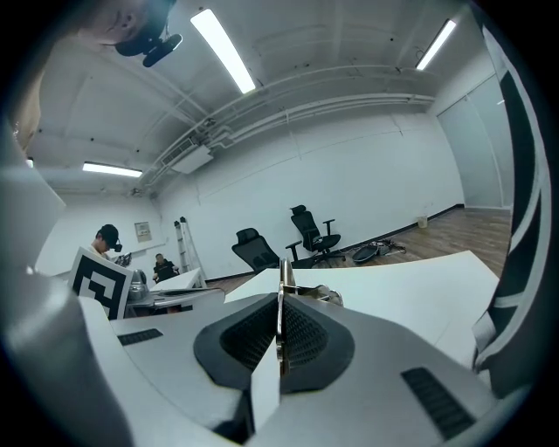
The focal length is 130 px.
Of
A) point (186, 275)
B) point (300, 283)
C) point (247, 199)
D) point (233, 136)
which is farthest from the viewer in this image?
point (247, 199)

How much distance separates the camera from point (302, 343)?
8.4cm

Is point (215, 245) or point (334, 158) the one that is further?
point (215, 245)

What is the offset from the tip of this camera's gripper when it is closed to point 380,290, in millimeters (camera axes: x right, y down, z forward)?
(288, 123, 188)

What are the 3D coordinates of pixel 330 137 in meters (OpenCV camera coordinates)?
(1.004, -1.788, 2.214)

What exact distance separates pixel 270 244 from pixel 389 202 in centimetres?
255.0

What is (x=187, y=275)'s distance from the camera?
48.25 inches

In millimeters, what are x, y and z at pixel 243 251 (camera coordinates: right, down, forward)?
(-447, 287, 1557)

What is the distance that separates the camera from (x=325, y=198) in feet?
7.781

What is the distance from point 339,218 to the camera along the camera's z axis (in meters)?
2.369

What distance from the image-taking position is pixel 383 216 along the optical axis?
7.228 ft

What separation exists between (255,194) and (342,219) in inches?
70.11

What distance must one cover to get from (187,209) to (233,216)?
136.6 centimetres

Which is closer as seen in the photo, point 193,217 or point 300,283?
point 300,283

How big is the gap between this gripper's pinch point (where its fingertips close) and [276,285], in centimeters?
47.3

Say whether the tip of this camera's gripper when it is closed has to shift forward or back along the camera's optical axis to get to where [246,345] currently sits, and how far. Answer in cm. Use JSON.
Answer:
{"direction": "back", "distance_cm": 2.7}

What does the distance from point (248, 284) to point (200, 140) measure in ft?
9.225

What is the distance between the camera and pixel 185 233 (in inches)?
111.45

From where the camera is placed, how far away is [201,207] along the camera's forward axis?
2.813 meters

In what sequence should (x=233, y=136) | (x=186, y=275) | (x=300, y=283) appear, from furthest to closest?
(x=233, y=136), (x=186, y=275), (x=300, y=283)

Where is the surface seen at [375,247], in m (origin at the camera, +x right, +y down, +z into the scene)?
(1.526, 0.321, 1.830)

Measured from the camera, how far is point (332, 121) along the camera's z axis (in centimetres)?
216.3

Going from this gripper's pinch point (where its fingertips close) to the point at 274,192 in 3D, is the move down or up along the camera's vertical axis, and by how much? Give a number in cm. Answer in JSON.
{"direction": "up", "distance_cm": 73.8}

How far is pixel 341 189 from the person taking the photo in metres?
2.301

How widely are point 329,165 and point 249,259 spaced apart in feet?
7.173

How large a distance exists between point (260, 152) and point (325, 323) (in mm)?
2924

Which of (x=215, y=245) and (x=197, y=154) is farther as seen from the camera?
(x=215, y=245)
